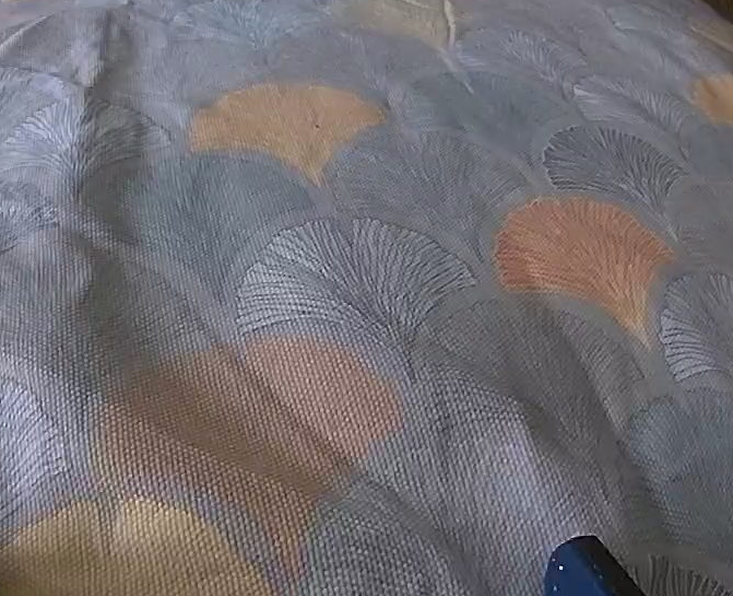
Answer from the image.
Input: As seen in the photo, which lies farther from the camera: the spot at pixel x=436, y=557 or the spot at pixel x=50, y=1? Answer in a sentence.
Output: That's the spot at pixel x=50, y=1.
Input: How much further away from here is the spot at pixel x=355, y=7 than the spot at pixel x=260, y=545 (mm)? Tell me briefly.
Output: Roughly 139 mm farther from the camera.
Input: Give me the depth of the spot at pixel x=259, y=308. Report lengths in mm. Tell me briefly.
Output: Depth: 145 mm.
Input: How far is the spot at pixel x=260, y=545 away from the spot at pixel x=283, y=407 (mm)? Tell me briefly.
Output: Roughly 29 mm.
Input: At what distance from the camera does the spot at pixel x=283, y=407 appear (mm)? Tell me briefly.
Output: Around 130 mm.
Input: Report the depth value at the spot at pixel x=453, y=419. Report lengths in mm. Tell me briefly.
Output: Roughly 133 mm.
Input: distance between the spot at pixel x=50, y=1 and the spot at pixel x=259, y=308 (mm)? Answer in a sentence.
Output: I get 182 mm.
